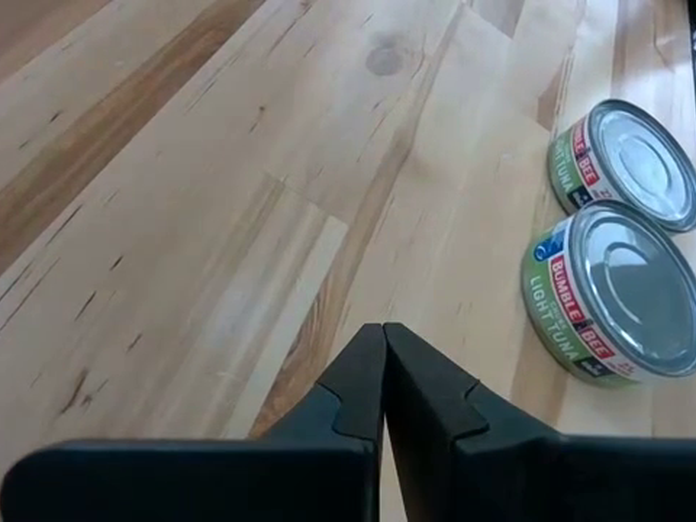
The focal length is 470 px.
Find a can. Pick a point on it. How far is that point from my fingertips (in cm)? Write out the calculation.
Where the fingertips would meet: pixel (387, 347), depth ≈ 11.0 cm
Can: pixel (609, 284), depth ≈ 20.5 cm
Ahead = object depth - fingertip depth = 20.5 - 11.0 = 9.5 cm
Right of the fingertips ≈ 10.7 cm
Down from the fingertips ≈ -1.1 cm
Total distance = √(ahead² + right² + down²) = √(9.5² + 10.7² + (-1.1)²) = 14.4 cm
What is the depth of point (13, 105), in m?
0.16
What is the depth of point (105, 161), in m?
0.17
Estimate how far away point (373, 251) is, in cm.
19.9
